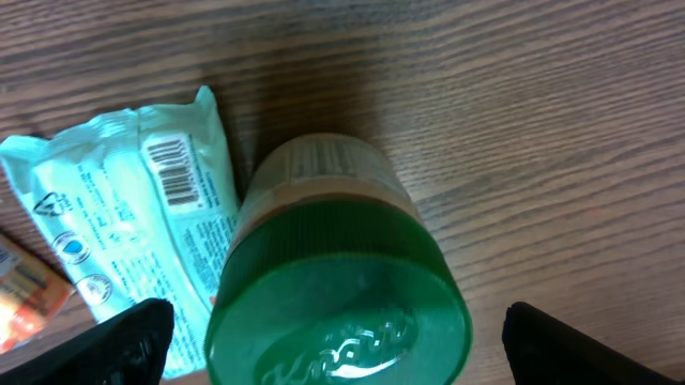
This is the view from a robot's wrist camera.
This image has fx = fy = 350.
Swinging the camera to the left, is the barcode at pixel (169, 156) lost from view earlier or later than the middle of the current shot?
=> Later.
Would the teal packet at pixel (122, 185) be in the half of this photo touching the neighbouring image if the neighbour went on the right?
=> No.
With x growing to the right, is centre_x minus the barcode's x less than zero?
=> No.
